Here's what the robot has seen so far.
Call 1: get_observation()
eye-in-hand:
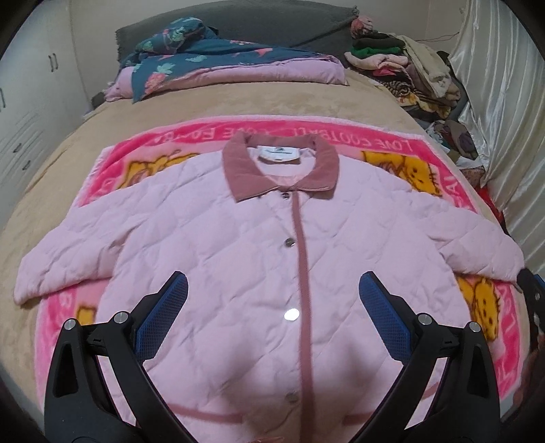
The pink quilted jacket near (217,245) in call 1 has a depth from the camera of 28.0 centimeters.
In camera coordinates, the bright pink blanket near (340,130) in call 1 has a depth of 54.5 centimeters.
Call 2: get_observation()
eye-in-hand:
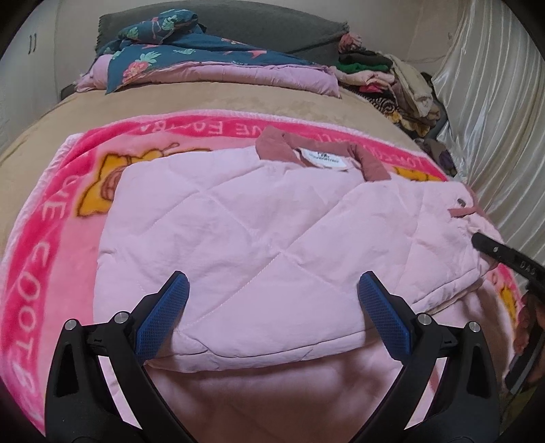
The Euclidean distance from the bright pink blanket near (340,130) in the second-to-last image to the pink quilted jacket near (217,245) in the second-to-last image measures 47.5 centimeters.
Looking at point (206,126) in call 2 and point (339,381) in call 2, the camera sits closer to point (339,381) in call 2.
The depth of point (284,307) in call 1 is 22.8 centimeters.
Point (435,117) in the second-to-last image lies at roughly 117.2 centimeters from the camera.
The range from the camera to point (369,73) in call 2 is 113.7 centimeters.
